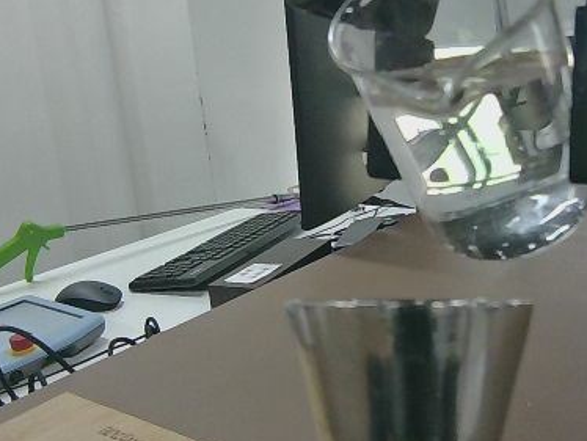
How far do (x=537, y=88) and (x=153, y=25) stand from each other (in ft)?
8.174

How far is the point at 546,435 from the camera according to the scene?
0.496 meters

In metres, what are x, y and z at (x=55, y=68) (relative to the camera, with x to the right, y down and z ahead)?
(-0.878, -0.566, 2.772)

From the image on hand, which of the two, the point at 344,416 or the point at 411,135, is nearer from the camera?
the point at 344,416

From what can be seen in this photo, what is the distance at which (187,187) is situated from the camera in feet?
8.543

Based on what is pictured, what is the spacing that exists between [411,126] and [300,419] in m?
0.435

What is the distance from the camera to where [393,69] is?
0.539 ft

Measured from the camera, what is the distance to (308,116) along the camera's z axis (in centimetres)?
97.8

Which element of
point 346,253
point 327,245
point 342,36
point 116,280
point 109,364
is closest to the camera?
point 342,36

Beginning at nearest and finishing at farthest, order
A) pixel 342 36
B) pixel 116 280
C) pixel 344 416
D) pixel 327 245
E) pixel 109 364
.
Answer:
1. pixel 344 416
2. pixel 342 36
3. pixel 109 364
4. pixel 327 245
5. pixel 116 280

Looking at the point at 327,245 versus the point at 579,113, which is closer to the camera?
the point at 579,113

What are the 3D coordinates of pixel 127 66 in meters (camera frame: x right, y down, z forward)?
(-0.580, -0.543, 2.613)

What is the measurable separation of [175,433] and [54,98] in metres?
2.497

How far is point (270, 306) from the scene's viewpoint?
32.10 inches

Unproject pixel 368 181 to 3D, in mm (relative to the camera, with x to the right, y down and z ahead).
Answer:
(120, -63, 1164)

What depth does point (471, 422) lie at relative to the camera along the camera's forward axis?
123mm

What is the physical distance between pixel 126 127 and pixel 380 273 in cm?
199.2

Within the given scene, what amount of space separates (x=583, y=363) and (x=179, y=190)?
2145mm

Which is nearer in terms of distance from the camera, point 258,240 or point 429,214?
point 429,214

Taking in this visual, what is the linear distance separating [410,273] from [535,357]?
0.872 ft

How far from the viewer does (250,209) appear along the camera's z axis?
1752 mm

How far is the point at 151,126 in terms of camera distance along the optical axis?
8.601 ft

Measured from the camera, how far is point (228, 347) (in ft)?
2.354
